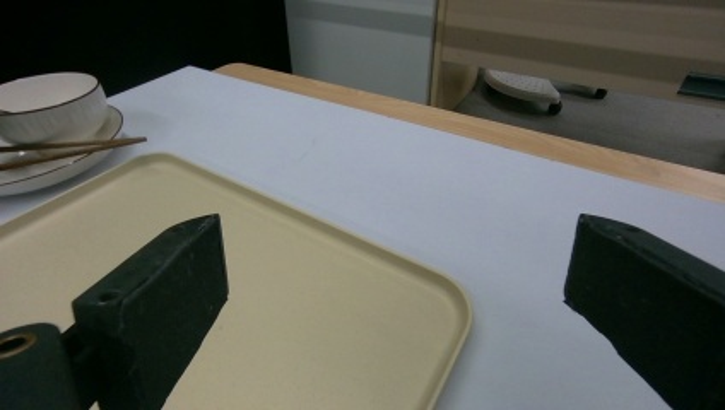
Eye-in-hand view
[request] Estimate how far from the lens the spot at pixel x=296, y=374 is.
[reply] 21.9cm
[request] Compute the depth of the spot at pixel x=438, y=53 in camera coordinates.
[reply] 141.1cm
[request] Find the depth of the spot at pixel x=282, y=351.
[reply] 23.0cm
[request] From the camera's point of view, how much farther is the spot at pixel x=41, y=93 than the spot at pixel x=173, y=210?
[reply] 8.9cm
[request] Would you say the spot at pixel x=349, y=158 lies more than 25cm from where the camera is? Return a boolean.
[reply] true
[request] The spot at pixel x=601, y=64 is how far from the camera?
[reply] 117.4cm
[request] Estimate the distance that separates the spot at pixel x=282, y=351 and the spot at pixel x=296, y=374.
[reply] 1.8cm
